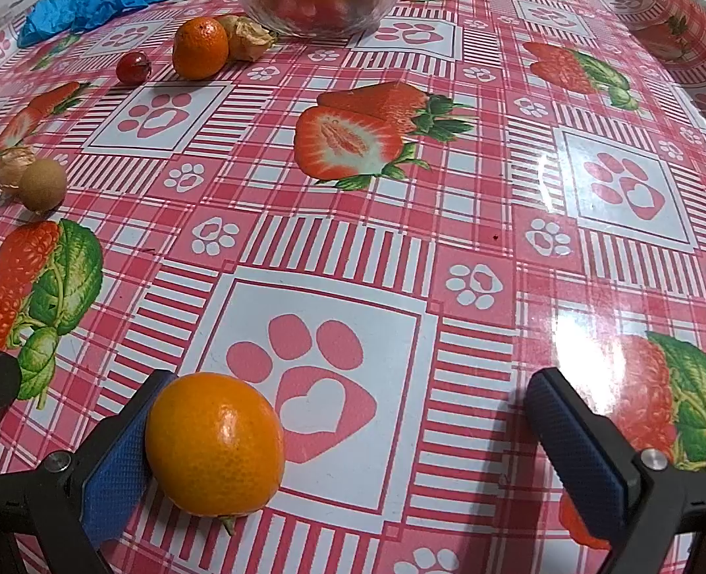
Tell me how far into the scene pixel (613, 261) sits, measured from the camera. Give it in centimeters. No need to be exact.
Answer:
14 cm
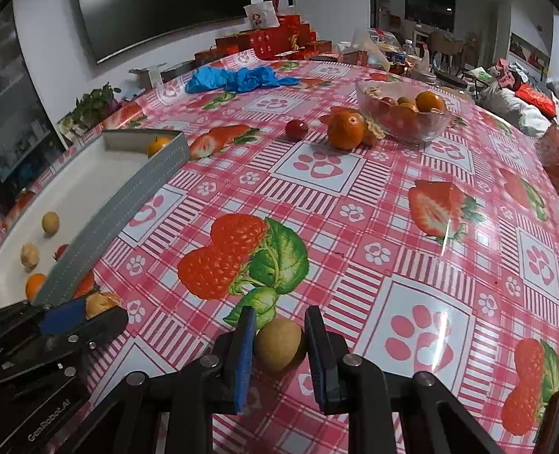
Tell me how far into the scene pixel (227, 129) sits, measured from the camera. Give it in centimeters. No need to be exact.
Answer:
30 cm
